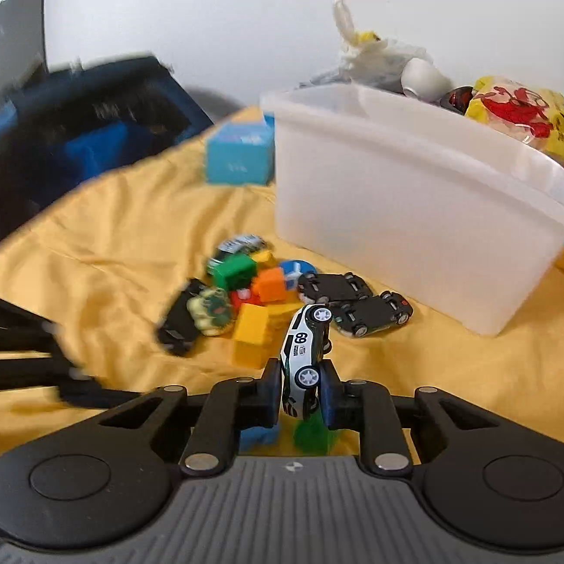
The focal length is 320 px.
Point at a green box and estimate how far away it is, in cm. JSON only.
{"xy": [236, 271], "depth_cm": 23.8}
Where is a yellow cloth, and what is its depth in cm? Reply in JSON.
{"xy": [101, 263], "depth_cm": 26.5}
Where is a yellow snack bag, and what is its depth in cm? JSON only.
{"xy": [540, 118], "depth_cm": 31.5}
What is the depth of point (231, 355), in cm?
22.0
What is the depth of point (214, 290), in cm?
22.9
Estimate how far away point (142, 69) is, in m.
0.524
